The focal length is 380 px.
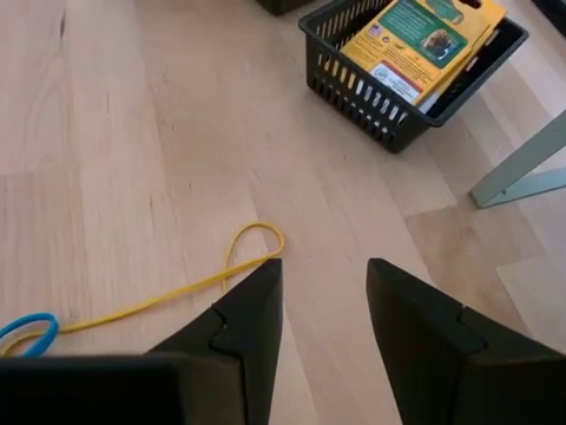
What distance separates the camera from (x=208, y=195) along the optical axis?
0.763 feet

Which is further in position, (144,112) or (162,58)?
(162,58)

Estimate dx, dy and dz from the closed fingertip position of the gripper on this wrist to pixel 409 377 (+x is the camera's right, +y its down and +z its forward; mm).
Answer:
(13, 15, -31)

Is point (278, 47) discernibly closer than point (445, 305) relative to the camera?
No

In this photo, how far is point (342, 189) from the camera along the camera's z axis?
0.828ft

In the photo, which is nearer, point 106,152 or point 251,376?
point 251,376

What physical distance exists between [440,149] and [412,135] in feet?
0.186

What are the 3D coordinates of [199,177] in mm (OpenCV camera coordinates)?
(-51, -21, 238)

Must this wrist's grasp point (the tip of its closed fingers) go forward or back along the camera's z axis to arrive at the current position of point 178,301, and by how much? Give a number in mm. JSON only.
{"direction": "forward", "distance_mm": 90}

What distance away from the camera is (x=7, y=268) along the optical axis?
19.3 centimetres

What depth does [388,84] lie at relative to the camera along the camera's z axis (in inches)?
10.80

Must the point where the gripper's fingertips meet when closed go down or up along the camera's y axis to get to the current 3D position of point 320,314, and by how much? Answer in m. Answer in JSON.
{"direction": "down", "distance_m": 0.037}

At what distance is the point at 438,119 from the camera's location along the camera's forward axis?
219mm

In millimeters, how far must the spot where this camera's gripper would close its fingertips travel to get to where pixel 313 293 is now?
109

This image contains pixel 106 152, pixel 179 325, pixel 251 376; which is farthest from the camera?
pixel 106 152

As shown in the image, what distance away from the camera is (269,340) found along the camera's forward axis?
0.264ft

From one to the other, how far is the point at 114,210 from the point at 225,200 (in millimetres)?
62

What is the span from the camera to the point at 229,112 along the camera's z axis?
267 mm

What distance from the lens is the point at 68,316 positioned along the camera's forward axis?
187 millimetres

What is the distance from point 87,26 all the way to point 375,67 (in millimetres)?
213

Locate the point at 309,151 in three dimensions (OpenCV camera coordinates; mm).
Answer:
(18, -42, 263)

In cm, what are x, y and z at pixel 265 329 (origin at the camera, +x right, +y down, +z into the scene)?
(-0.3, 2.3, 7.6)

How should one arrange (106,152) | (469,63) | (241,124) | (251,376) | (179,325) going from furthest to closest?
(469,63) > (241,124) > (106,152) > (179,325) > (251,376)

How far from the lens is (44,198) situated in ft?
0.700

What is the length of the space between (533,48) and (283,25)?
25.8cm

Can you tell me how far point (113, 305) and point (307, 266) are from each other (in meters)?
0.104
